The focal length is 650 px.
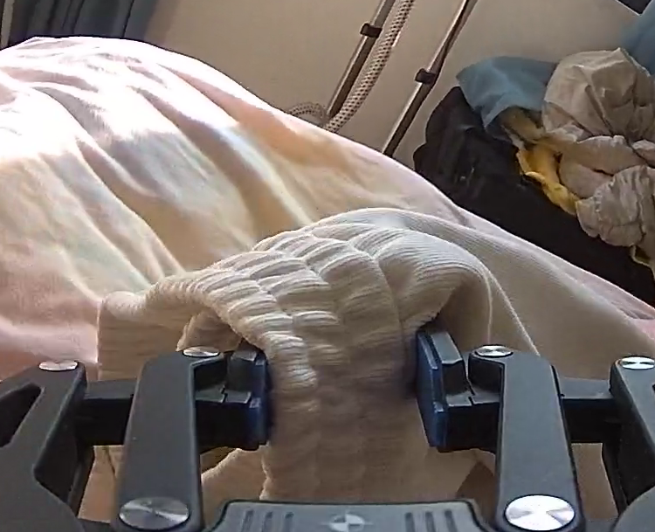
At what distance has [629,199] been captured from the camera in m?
1.149

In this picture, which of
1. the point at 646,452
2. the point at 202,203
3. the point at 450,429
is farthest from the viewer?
the point at 202,203

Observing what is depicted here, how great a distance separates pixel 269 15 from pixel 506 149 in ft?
2.338

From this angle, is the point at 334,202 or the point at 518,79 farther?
the point at 518,79

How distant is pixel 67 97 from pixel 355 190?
205 mm

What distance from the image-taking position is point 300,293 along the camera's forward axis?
0.128 metres

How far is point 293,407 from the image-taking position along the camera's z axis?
12.1 cm

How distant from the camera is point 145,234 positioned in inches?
13.36

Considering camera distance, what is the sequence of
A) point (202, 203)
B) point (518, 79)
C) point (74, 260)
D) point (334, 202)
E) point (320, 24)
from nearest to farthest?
point (74, 260), point (202, 203), point (334, 202), point (518, 79), point (320, 24)

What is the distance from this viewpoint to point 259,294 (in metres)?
0.128

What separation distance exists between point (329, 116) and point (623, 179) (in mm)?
687

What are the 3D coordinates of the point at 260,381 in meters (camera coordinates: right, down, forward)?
(-0.011, 0.020, 0.112)

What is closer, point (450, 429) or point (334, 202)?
point (450, 429)

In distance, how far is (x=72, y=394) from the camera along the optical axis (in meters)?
0.091

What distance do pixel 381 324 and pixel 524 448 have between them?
0.054m

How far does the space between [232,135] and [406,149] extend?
3.798 ft

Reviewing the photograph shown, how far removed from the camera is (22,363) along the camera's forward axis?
0.789 ft

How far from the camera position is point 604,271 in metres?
1.176

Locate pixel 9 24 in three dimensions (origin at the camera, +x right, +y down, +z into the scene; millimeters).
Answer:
(-852, -610, 1500)

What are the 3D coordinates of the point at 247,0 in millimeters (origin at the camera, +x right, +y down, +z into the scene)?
(-210, -676, 1577)

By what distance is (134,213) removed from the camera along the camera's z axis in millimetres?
348

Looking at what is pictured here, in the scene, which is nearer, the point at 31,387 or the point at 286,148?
the point at 31,387

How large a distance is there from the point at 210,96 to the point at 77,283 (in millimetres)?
222
